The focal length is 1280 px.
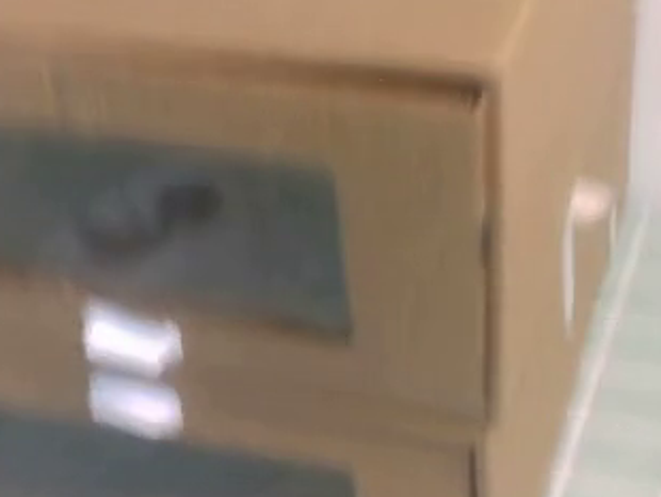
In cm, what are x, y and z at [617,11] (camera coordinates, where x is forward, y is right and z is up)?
(62.9, 14.1, 11.6)

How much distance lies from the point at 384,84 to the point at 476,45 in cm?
3.0

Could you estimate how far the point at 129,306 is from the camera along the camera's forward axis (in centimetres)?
48.7

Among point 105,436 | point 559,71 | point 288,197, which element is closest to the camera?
point 288,197

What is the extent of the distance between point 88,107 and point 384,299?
0.119m

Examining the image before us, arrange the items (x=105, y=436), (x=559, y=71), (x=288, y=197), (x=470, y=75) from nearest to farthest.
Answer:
1. (x=470, y=75)
2. (x=288, y=197)
3. (x=559, y=71)
4. (x=105, y=436)

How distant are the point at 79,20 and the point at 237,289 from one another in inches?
4.32

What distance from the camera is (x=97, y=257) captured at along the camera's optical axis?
1.562 feet

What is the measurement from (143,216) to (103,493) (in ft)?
0.540

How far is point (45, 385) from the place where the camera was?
532 millimetres

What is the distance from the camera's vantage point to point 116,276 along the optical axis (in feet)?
1.572

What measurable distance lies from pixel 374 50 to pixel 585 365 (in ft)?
1.210

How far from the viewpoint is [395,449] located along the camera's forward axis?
48.5cm

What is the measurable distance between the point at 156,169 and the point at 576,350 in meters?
0.314

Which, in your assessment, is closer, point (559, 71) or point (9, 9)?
point (9, 9)

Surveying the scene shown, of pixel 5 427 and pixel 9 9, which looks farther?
pixel 5 427

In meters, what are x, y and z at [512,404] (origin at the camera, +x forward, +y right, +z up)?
(0.492, 0.069, -0.059)

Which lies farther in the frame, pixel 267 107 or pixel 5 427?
pixel 5 427

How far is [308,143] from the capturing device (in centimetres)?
40.8

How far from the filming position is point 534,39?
422 mm

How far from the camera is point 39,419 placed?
0.550 m

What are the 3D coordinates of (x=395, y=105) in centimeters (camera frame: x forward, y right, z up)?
(38.5, 2.0, 4.3)

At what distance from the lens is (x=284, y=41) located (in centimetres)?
39.5
